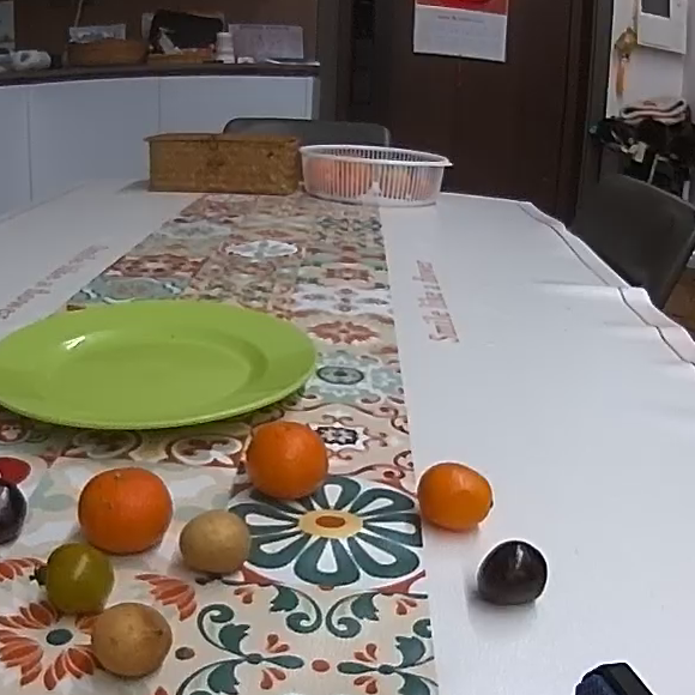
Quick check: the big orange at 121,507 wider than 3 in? No.
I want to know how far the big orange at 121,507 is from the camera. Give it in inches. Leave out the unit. 11.9
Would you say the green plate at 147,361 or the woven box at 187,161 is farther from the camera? woven box
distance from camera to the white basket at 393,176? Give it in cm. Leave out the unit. 114.3
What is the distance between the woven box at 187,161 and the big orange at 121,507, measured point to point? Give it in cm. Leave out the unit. 103.9
